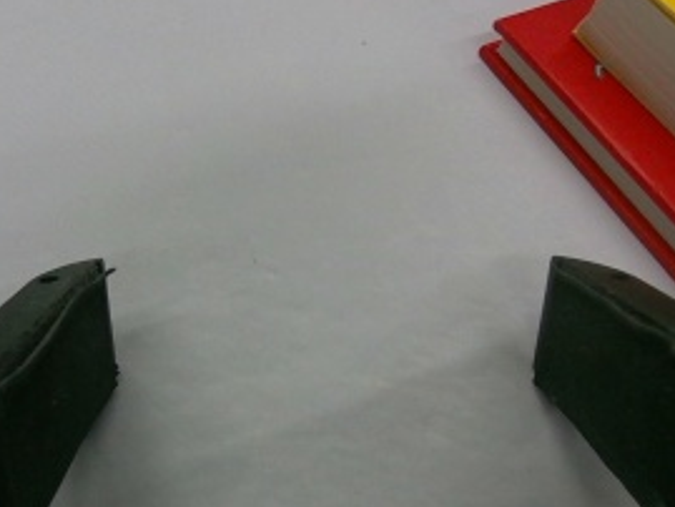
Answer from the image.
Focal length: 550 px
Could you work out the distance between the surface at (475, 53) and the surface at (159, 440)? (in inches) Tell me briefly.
The surface at (475, 53) and the surface at (159, 440) are 4.7 inches apart.
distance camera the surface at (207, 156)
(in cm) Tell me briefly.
The distance from the camera to the surface at (207, 156) is 12.2 centimetres.
